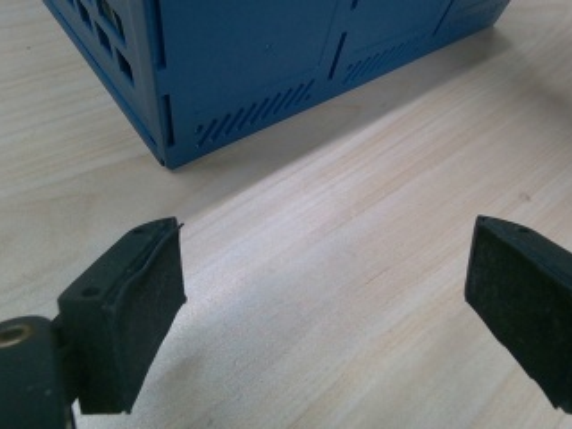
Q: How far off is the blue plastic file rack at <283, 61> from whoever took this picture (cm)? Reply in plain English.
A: The range from the camera to the blue plastic file rack at <283, 61> is 15.3 centimetres.
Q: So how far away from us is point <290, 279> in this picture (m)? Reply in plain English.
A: The camera is separated from point <290, 279> by 0.147 metres.
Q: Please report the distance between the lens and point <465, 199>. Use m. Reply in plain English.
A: Point <465, 199> is at a depth of 0.183 metres.
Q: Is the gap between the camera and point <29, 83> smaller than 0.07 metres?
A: No.
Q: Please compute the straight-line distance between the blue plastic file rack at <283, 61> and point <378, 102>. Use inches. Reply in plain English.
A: The estimated distance from point <378, 102> to the blue plastic file rack at <283, 61> is 2.9 inches.
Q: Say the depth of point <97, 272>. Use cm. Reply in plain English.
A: From the lens, point <97, 272> is about 7.1 centimetres away.
